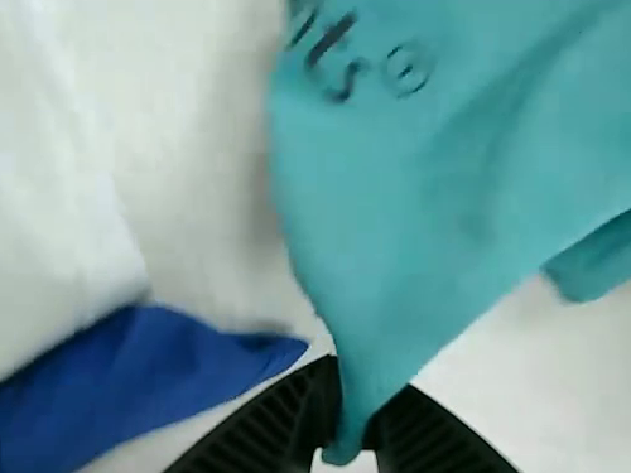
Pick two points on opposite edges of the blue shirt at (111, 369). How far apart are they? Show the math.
Actual size ≈ 4.1 cm
Edge pixels: (90, 327), (143, 434)
Size in pixels = √((143 − 90)² + (434 − 327)²) = 119 px
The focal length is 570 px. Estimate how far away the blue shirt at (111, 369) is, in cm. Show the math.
Depth = focal length × actual size / size in pixels = 570 × 4.1 / 119 = 19.6 cm
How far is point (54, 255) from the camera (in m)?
0.20
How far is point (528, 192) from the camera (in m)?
0.15
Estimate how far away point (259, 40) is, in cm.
18.0
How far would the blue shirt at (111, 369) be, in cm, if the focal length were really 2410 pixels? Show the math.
Depth = focal length × actual size / size in pixels = 2410 × 4.1 / 119 = 83.0 cm
